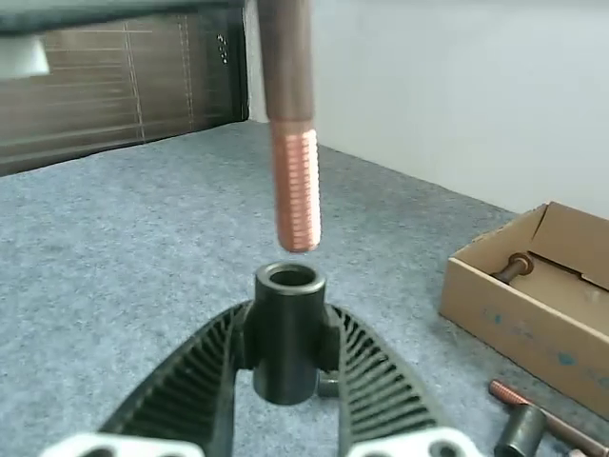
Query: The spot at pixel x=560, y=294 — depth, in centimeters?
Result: 35.3
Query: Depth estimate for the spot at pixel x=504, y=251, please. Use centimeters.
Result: 36.9
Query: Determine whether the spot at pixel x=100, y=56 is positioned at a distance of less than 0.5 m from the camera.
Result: No.
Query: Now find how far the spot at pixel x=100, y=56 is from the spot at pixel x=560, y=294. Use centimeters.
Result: 63.8
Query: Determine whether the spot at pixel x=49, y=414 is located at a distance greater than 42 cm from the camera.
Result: No.
